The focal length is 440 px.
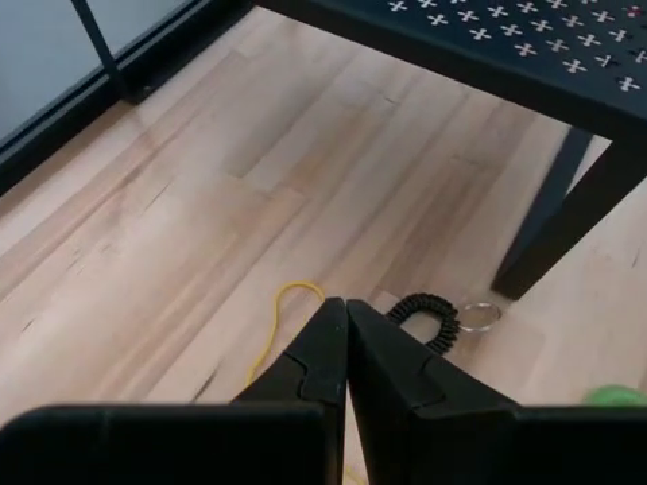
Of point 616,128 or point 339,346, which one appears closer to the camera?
point 339,346

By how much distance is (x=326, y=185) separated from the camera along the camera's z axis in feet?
0.958

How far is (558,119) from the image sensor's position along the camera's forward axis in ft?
0.474

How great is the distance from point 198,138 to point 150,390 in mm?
178

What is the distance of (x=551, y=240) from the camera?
0.629 feet

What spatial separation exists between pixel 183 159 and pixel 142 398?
0.532 feet

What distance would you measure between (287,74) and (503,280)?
8.99 inches

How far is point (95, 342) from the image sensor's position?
23.7 cm

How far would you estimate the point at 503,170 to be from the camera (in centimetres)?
29.6

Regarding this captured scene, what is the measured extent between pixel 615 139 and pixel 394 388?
0.400ft

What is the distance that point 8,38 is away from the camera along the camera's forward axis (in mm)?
1608

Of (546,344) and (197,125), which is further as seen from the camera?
(197,125)

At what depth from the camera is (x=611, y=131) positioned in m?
0.138

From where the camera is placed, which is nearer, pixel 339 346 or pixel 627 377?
pixel 339 346

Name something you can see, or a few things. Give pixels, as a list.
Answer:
- yellow rubber band (275, 324)
- black coil ring (430, 321)

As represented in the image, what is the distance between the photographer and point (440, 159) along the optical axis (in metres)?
0.302

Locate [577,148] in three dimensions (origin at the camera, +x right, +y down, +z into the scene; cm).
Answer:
(17.4, -6.4, 30.4)

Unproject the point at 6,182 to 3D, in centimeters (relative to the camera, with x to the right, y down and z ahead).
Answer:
(-21.9, -4.1, 29.0)
